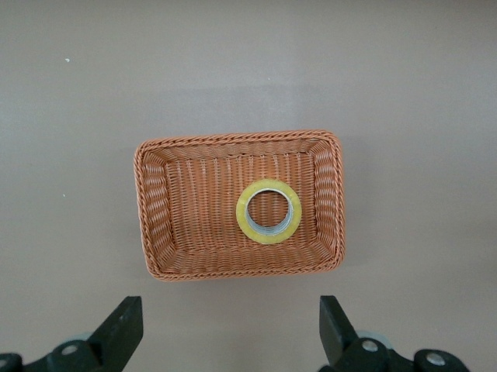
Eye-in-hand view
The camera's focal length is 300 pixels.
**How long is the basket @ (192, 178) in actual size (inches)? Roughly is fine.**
13 in

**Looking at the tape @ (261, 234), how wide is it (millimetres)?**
109 mm

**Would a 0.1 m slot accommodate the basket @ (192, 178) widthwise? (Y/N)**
N

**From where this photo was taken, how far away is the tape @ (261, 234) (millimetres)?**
509 mm

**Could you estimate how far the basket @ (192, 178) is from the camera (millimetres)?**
548 mm

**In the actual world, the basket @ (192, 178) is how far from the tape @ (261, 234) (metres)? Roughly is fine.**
0.16 m

